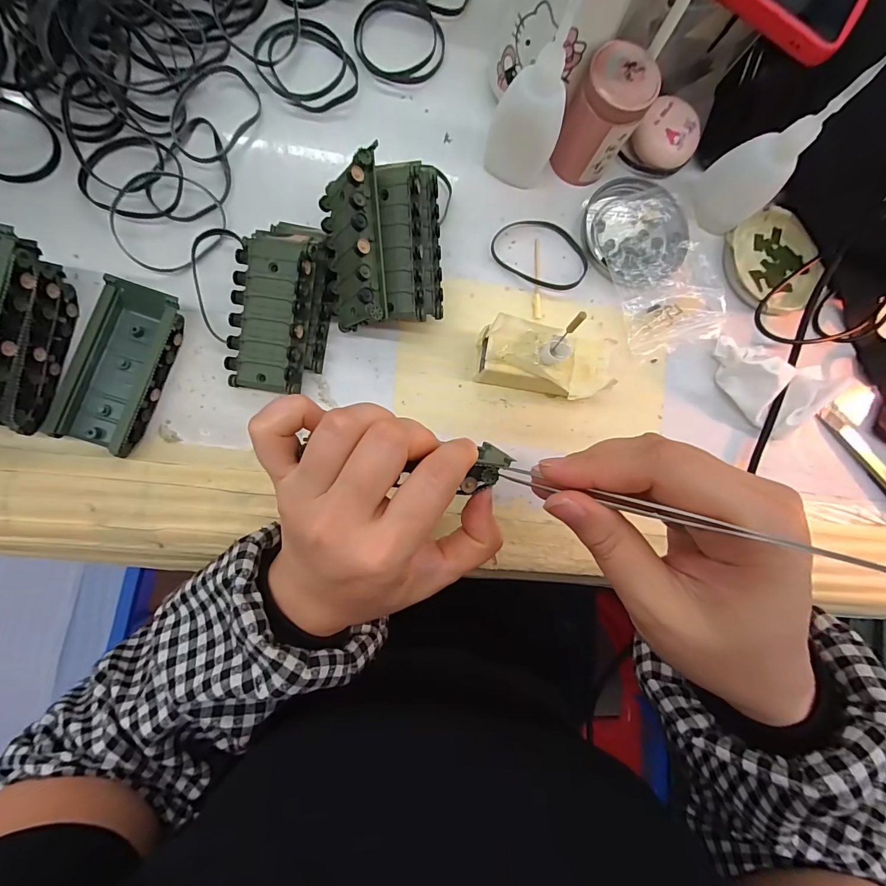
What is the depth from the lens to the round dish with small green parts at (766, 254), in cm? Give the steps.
Edge pixels: (745, 221), (801, 310)
Actual span parallel to the image plane: about 8.0 cm
Span in pixels = sqrt((801 - 745)^2 + (310 - 221)^2) = 105 px
Focal length: about 410 px
Depth = focal length * actual span / span in pixels = 410 * 8.0 / 105 = 31.2 cm
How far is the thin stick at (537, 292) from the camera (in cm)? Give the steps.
Edge pixels: (534, 240), (538, 320)
Actual span parallel to the image plane: about 5.8 cm
Span in pixels = sqrt((538 - 534)^2 + (320 - 240)^2) = 80 px
Depth = focal length * actual span / span in pixels = 410 * 5.8 / 80 = 29.7 cm
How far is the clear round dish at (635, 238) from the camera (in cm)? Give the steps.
Edge pixels: (634, 176), (634, 287)
Actual span parallel to the image plane: about 8.0 cm
Span in pixels = 287 - 176 = 111 px
Depth = focal length * actual span / span in pixels = 410 * 8.0 / 111 = 29.5 cm
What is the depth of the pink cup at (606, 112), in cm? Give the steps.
Edge pixels: (640, 46), (570, 184)
Actual span parallel to the image plane: about 10.1 cm
Span in pixels = sqrt((640 - 570)^2 + (184 - 46)^2) = 155 px
Depth = focal length * actual span / span in pixels = 410 * 10.1 / 155 = 26.7 cm
